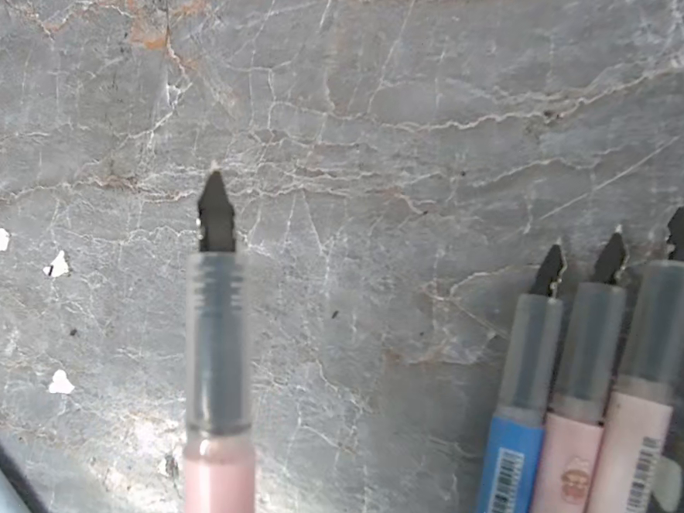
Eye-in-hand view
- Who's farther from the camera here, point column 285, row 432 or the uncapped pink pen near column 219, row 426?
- point column 285, row 432
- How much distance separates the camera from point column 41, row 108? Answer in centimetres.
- 18.7cm
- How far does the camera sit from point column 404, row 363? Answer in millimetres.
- 159mm
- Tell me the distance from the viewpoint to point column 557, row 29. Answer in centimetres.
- 16.6cm
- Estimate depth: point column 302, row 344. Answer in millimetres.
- 163mm
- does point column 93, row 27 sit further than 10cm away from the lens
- yes
